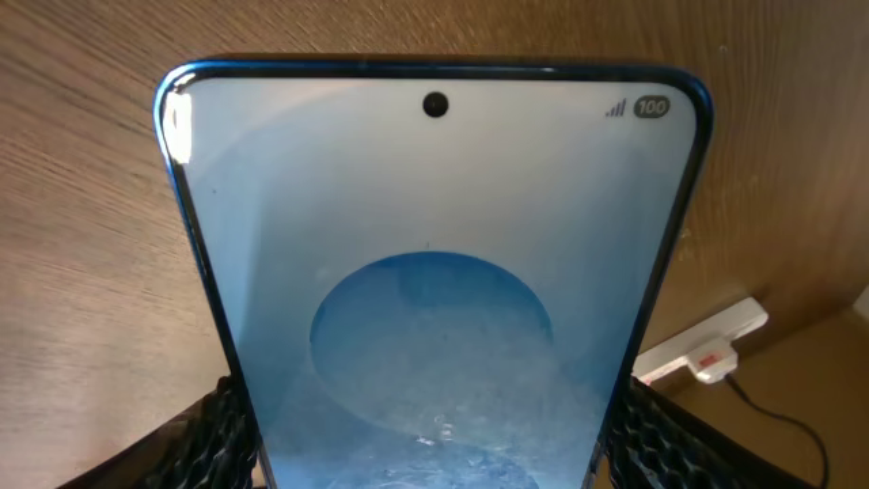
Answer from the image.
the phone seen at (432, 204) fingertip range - 4.9 centimeters
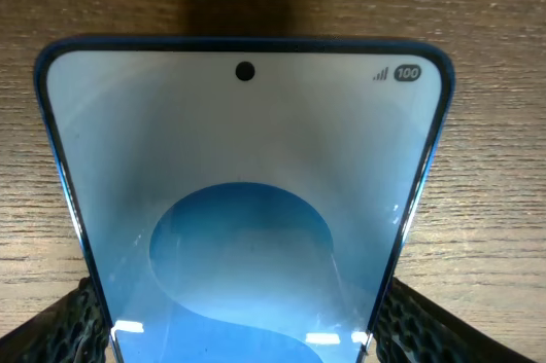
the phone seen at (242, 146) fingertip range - 5.0 centimeters
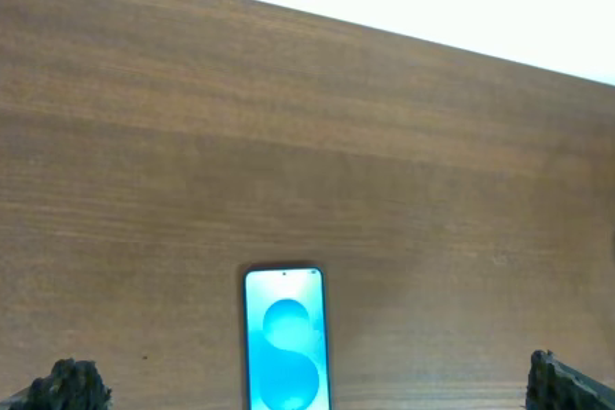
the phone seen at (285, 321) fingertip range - 31.8 centimeters
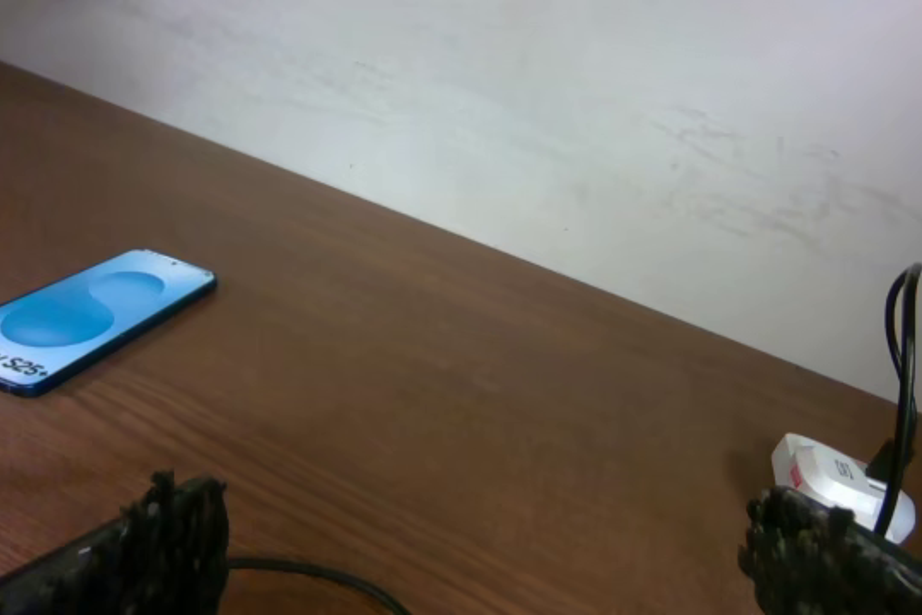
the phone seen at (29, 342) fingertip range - 35.3 centimeters
